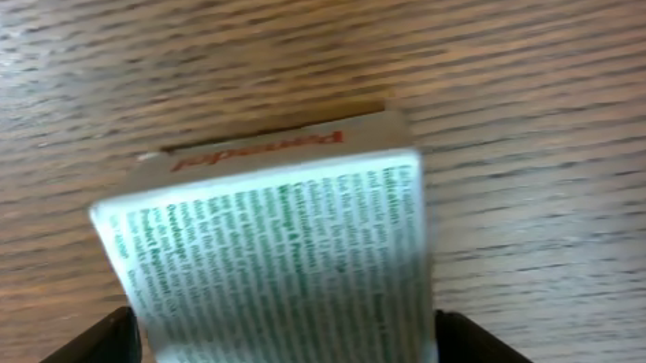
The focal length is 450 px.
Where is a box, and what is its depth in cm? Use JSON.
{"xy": [263, 228], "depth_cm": 7.2}
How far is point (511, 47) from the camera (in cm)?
8.1
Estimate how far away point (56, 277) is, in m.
0.104
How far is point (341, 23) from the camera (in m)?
0.080
